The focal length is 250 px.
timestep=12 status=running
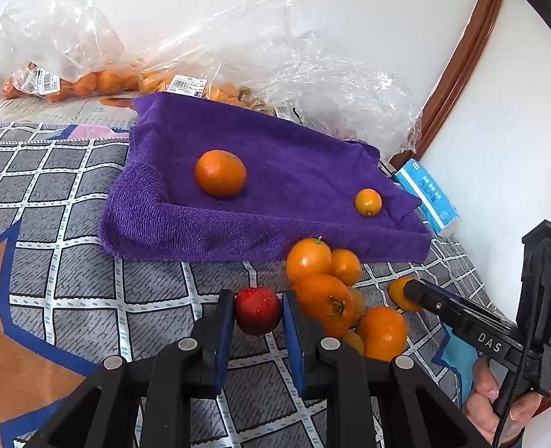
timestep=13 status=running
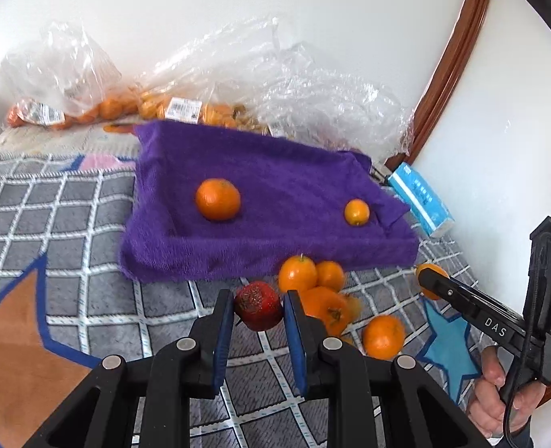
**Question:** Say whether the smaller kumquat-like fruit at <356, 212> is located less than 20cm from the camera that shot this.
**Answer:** Nope

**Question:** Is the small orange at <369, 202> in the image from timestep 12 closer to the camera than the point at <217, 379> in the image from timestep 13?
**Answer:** Nope

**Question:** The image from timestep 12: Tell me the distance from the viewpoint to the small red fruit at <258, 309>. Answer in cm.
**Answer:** 10.7cm

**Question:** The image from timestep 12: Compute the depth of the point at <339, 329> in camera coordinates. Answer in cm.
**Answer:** 12.5cm

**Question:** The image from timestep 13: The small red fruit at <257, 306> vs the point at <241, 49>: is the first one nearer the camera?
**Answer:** Yep

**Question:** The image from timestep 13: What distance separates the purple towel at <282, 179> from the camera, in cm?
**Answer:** 32.8cm

